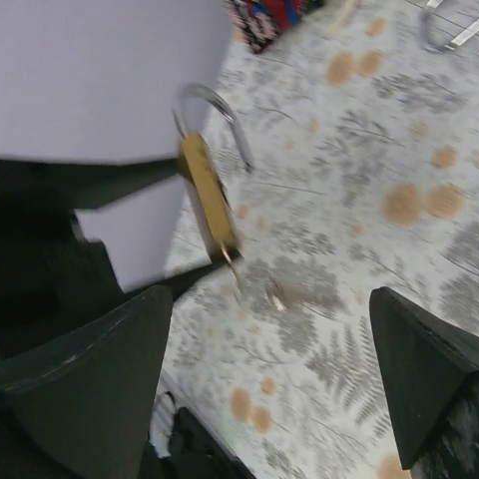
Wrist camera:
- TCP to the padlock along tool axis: 5.4 centimeters
